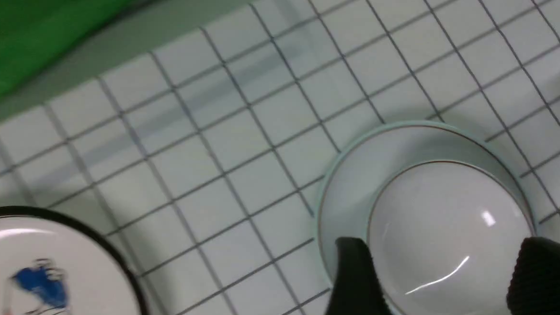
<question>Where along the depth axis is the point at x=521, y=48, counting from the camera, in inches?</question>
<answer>15.2 inches</answer>
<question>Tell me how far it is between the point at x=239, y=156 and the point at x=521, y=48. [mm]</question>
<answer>266 millimetres</answer>
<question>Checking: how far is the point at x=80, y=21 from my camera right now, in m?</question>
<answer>0.327 metres</answer>
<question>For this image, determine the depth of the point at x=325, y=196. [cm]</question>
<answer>32.8 centimetres</answer>
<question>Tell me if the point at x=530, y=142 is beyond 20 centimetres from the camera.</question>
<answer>Yep</answer>
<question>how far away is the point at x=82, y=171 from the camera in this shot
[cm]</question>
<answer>32.7 centimetres</answer>
